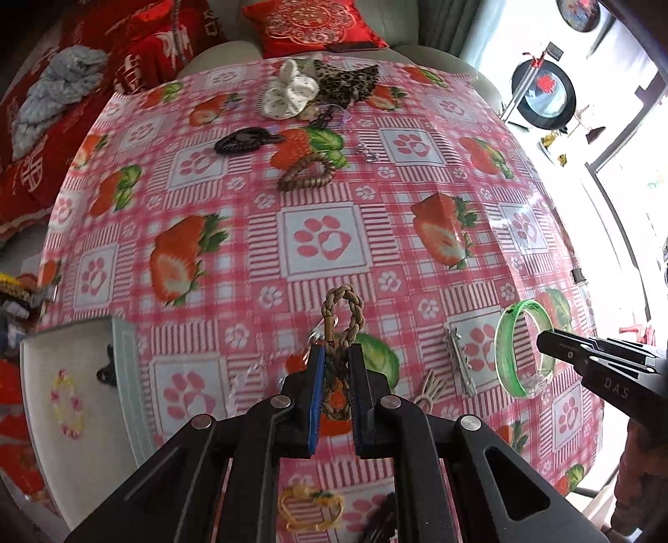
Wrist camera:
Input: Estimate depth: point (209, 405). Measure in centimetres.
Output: About 16.5 centimetres.
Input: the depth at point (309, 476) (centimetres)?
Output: About 15.5 centimetres.
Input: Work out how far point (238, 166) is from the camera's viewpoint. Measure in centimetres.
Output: About 23.9 centimetres.
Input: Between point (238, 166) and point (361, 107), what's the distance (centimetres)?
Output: About 19.1 centimetres.
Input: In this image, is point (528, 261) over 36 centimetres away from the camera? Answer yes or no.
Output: No.
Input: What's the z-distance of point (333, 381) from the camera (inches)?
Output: About 4.8 inches.
